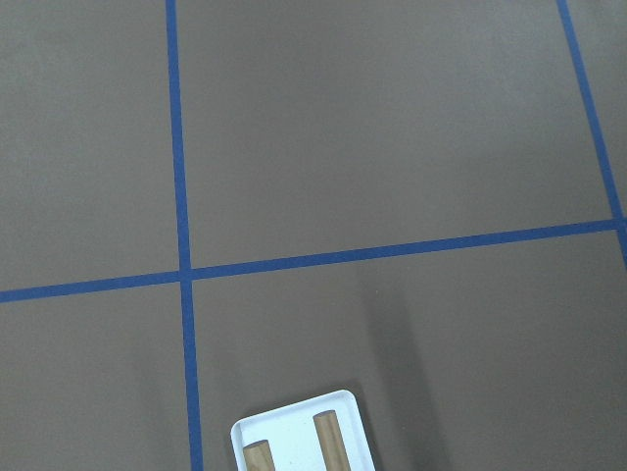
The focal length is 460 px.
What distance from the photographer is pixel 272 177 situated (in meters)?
0.424

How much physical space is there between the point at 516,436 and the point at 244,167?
0.331m

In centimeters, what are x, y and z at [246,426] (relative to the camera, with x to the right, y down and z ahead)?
(-5.6, 15.5, 37.5)

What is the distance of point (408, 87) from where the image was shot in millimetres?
446

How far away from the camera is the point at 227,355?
38.9 cm

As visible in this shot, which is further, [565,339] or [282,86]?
[282,86]

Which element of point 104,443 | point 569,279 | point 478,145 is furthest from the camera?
point 478,145

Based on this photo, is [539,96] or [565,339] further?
[539,96]

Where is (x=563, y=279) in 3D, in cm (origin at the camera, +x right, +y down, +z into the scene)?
(22.3, 3.7, 40.7)

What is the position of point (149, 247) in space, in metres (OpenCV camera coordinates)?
(-0.147, 0.009, 0.408)

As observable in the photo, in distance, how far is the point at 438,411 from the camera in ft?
1.251

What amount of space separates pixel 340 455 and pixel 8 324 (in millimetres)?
308

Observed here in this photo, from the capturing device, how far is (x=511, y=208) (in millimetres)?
421

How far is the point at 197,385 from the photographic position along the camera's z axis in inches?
15.10

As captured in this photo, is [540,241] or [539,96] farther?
[539,96]

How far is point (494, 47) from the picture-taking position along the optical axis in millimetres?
456

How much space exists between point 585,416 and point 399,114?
1.023 ft

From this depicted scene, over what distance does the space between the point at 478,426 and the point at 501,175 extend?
224mm

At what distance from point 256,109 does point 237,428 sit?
28.7 cm

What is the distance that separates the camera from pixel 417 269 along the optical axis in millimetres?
407

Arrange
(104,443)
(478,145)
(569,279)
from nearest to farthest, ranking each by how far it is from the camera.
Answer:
(104,443) < (569,279) < (478,145)

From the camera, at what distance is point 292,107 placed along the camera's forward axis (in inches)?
17.29

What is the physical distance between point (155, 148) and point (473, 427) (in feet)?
1.228
